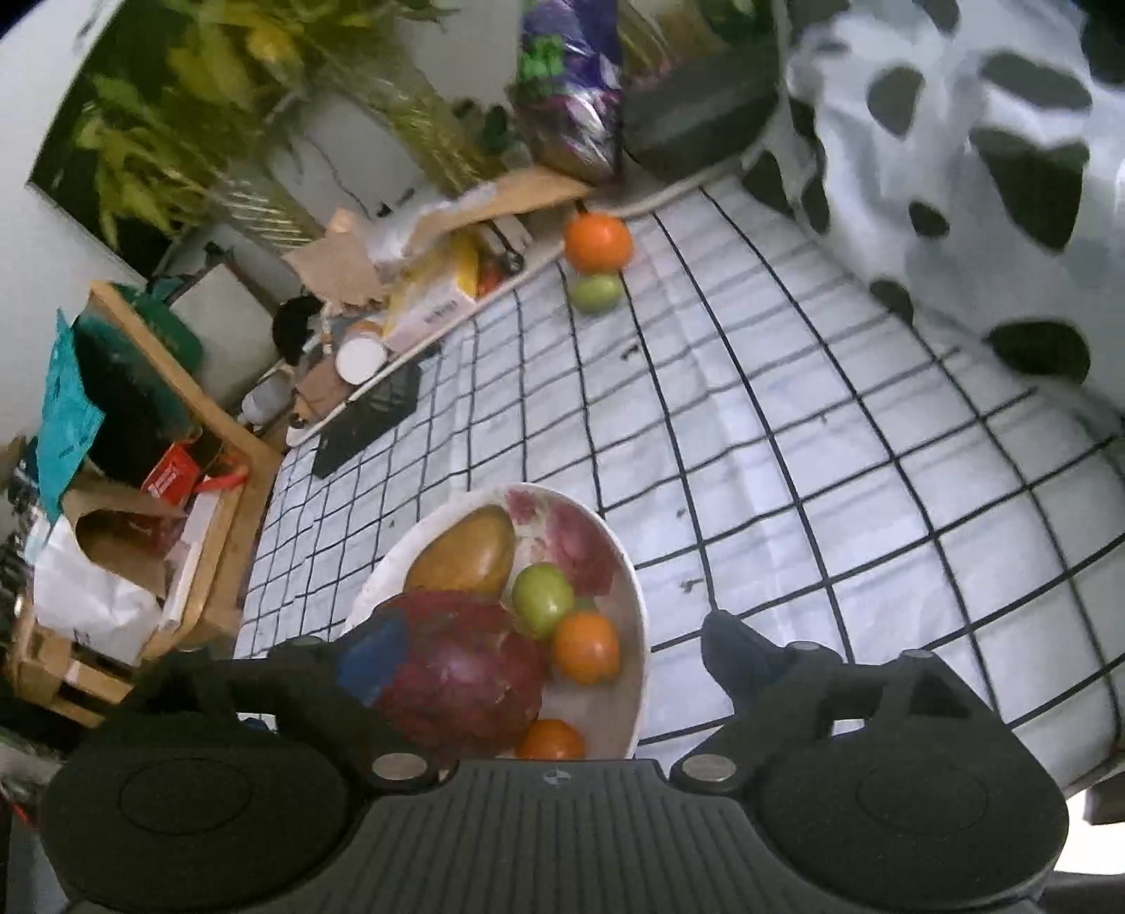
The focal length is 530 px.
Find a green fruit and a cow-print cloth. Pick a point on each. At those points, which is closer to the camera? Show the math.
Green fruit: pixel (541, 591), depth ≈ 22.5 cm
Cow-print cloth: pixel (947, 144), depth ≈ 17.1 cm
Depths: 17.1 < 22.5
Closer: cow-print cloth
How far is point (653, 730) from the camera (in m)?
0.192
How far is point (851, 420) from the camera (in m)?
0.207
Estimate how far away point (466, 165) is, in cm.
49.0
